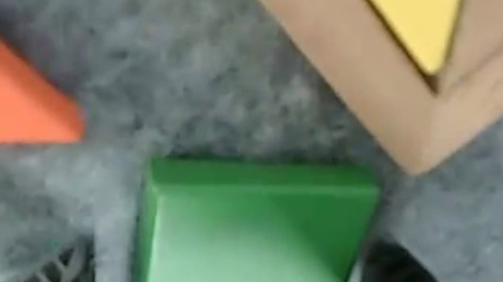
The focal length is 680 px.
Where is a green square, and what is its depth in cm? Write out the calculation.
Position in the image: (247, 249)
Edges: (136, 256), (351, 264)
Span in pixels = sqrt((351 - 136)**2 + (264 - 256)**2) = 215 px
True span ~ 3.5 cm
Depth = focal length * true span / span in pixels = 680 * 3.5 / 215 = 11.1 cm
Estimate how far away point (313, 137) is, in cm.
10.9
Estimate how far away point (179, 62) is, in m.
0.10
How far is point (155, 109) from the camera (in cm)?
10.2
